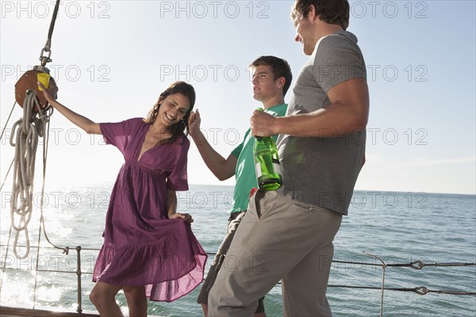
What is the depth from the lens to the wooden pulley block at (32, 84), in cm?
239.1
